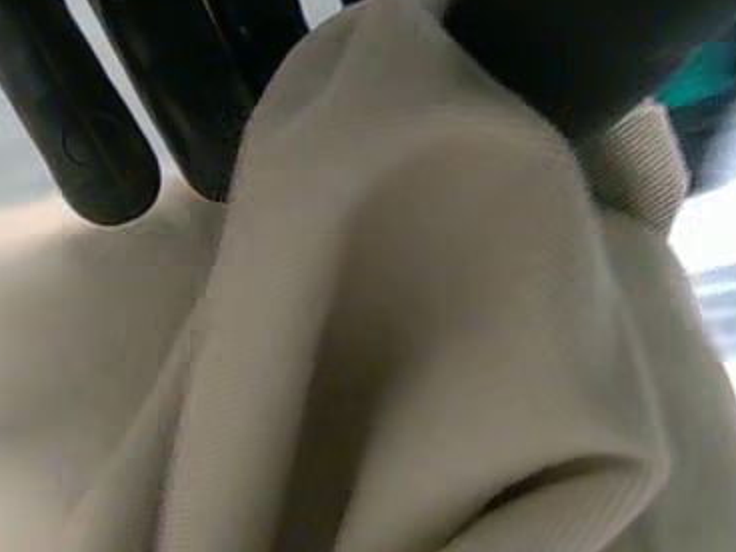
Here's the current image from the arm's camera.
Prompt: How much extra distance from the camera does the spot at (17,135) have compared with the spot at (733,199)? [centimetres]
Response: Approx. 13.1 centimeters

Prompt: Tell me the distance from the viewpoint to the spot at (725,113). [centimetres]
Response: Approx. 56.1 centimeters

Prompt: Depth to the spot at (9,165), please. [centimetres]
Response: Approx. 63.1 centimeters

Prompt: Between the spot at (9,165) and the spot at (17,135), what's the distance? [centimetres]
Response: Approx. 2.8 centimeters

Prompt: Can you estimate how far the spot at (733,199) is from the spot at (725,113)? [centimetres]
Response: Approx. 8.7 centimeters

